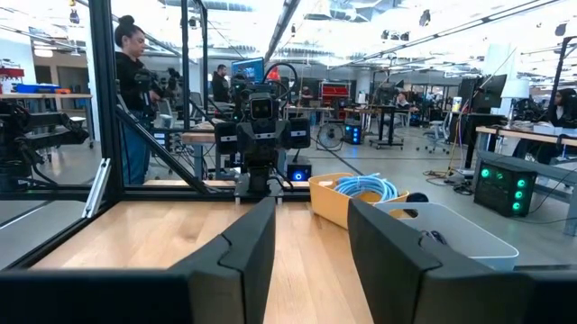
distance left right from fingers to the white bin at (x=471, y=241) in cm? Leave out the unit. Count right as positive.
27.3

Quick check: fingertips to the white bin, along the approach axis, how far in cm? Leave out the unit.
27.9

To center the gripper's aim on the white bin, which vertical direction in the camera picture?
down

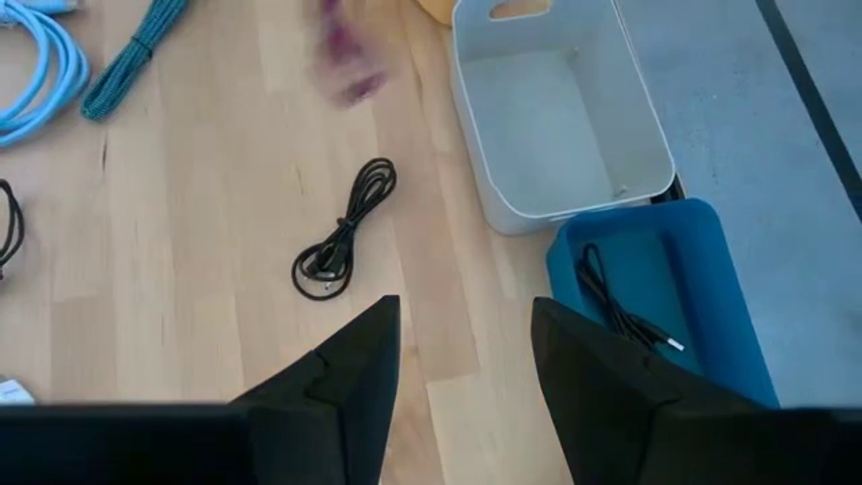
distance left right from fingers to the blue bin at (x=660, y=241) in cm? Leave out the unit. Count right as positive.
19.9

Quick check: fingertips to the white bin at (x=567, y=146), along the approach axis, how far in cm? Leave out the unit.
32.2

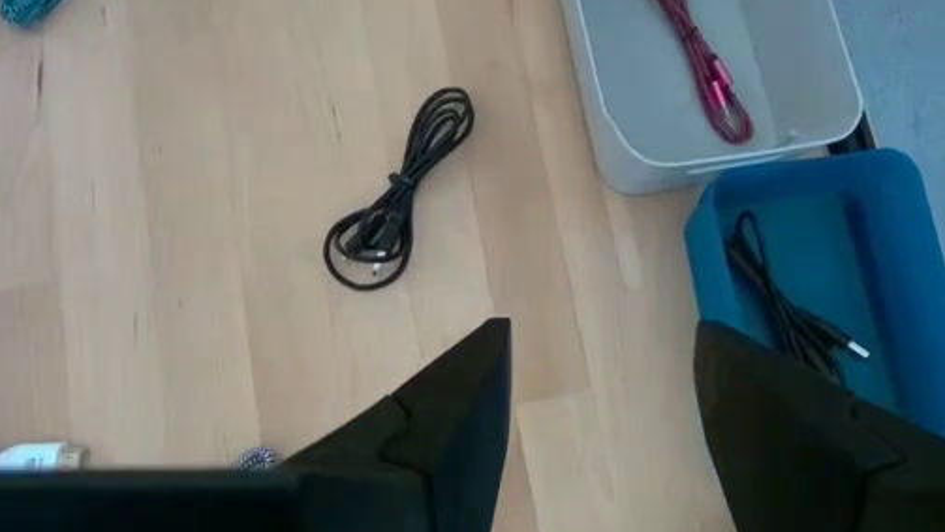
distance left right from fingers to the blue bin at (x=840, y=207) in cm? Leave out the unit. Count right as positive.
17.8

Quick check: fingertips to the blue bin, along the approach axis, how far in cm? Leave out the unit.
28.4

